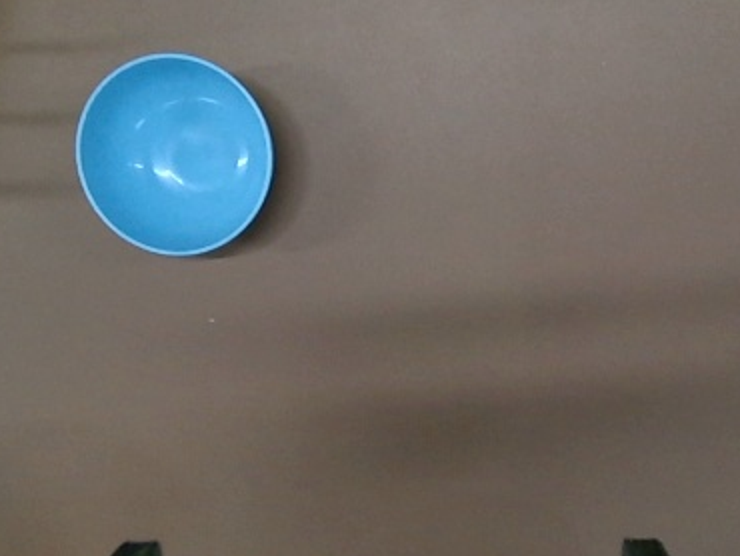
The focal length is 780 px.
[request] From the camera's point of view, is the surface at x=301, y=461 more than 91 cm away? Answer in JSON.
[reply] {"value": false}
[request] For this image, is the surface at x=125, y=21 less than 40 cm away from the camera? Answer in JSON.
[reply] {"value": false}
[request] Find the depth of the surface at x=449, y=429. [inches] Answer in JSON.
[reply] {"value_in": 23.0}
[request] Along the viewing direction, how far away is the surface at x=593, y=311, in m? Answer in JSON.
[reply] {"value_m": 0.553}
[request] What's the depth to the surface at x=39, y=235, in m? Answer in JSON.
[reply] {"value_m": 0.608}
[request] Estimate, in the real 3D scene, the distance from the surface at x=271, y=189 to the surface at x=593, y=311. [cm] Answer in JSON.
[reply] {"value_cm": 25.1}
